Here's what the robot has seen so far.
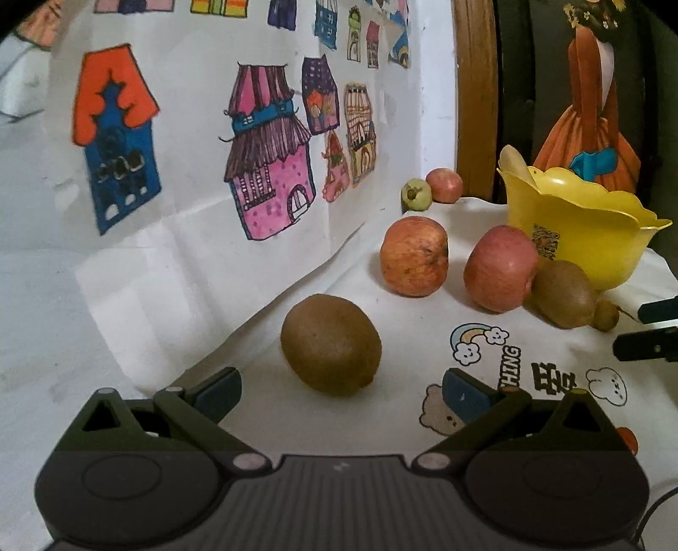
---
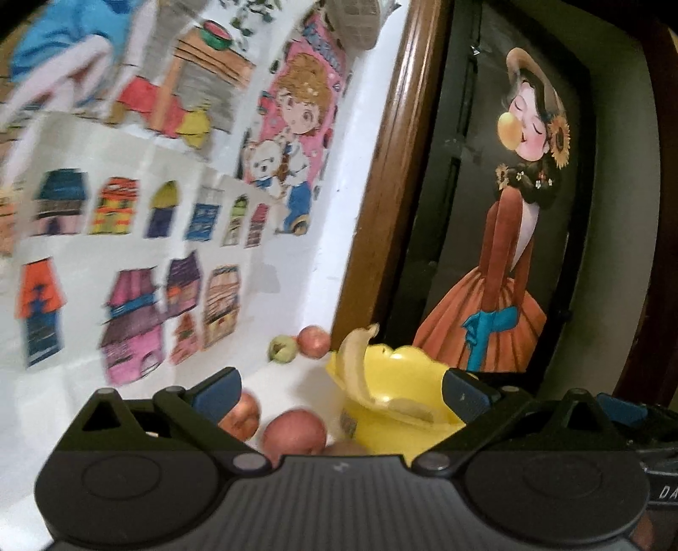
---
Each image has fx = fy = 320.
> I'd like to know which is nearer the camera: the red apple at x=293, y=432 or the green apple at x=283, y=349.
The red apple.
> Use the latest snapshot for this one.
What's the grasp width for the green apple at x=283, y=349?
Approx. 5.5 cm.
